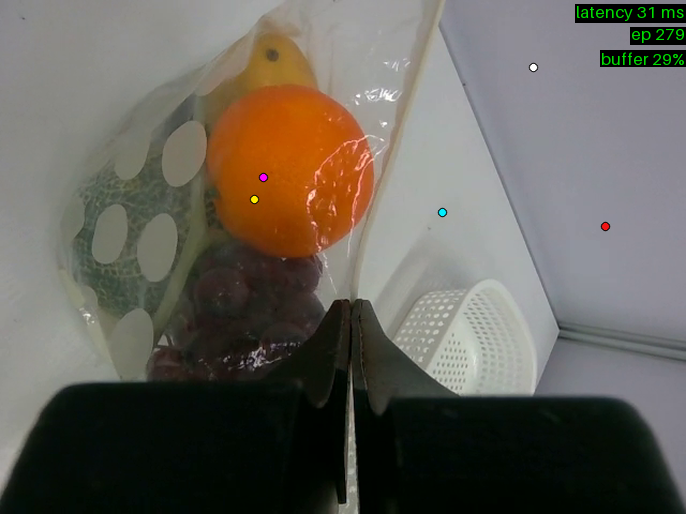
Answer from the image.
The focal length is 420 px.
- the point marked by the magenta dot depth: 15 cm
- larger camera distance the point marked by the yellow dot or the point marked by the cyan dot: the point marked by the cyan dot
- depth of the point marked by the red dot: 64 cm
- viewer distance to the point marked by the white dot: 52 cm
